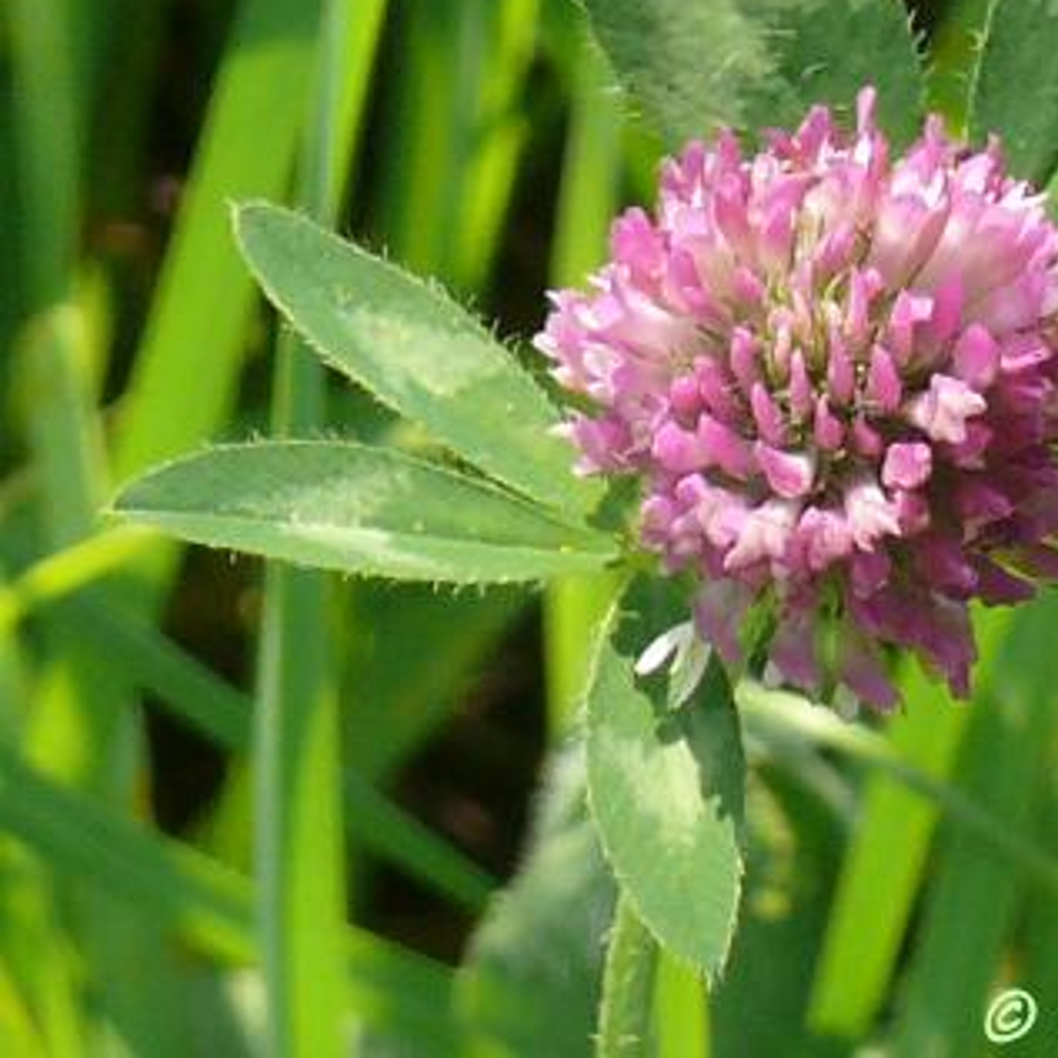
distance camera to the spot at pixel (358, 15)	9 in.
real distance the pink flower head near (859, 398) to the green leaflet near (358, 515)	1 in.
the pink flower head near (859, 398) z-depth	7 in.
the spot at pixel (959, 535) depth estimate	7 in.
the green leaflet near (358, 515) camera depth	7 in.
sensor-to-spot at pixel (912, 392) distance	7 in.
